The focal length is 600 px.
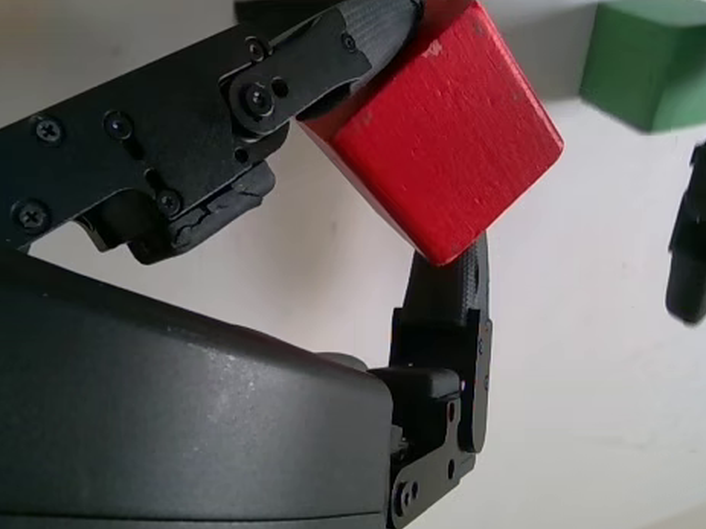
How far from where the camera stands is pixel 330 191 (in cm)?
28.2

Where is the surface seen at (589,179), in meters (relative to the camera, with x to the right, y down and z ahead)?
(0.131, -0.048, 0.332)

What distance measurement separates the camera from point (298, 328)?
327mm

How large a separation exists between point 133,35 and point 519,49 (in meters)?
0.166

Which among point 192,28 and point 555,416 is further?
point 555,416

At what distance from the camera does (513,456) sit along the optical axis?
0.475 metres

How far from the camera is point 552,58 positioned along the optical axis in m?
0.277

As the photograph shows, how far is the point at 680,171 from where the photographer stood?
0.351m

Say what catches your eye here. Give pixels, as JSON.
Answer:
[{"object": "red block", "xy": [438, 131]}]

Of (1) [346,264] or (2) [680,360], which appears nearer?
(1) [346,264]

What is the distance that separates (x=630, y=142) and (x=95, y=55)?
10.64 inches

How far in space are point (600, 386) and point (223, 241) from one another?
322 millimetres

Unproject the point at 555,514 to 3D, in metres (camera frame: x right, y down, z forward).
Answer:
(0.185, 0.227, 0.558)

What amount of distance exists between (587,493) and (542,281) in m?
0.288

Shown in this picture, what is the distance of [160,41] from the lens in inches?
8.48

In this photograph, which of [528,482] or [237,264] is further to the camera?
[528,482]

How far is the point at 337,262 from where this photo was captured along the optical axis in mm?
309

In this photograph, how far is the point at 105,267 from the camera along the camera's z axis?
0.262 meters
